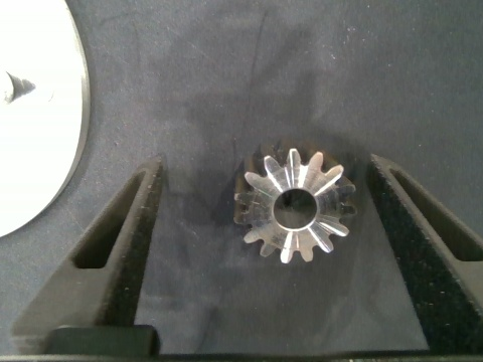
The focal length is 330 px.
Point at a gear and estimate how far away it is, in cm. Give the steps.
Position in the image: (295, 204)
Edge pixels: (244, 205), (350, 205)
Span in the image = 350 - 244 = 106 px
Actual span ≈ 3.8 cm
Distance = focal length · actual span / span in the image = 330 · 3.8 / 106 = 11.8 cm
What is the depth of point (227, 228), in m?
0.14
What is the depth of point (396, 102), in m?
0.12
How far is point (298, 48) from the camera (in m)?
0.12
